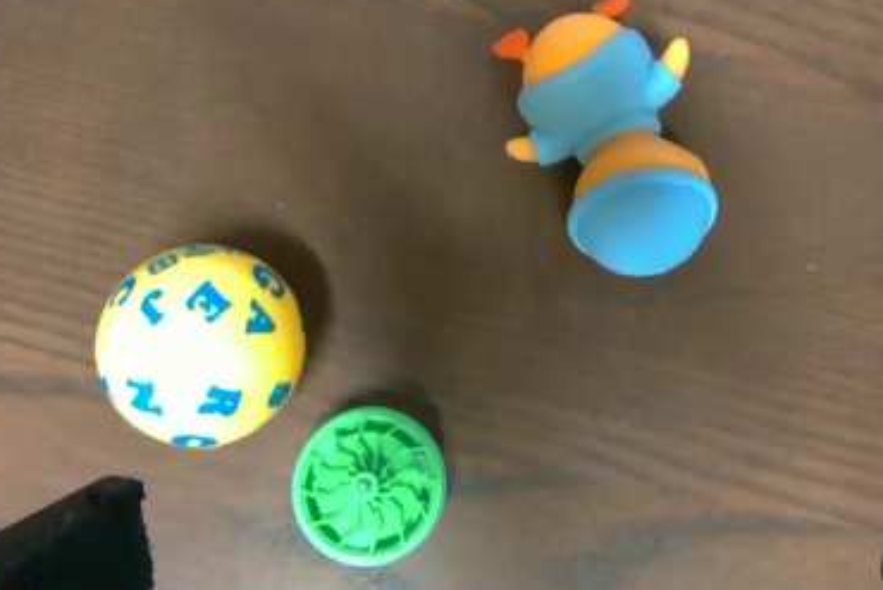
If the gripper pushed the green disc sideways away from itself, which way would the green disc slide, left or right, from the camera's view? Left.
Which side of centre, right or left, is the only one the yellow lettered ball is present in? Left.
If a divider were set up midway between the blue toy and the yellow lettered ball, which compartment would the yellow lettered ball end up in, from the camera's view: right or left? Left.
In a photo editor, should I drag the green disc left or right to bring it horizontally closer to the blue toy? Right.
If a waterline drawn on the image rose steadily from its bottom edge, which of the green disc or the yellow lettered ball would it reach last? The yellow lettered ball.
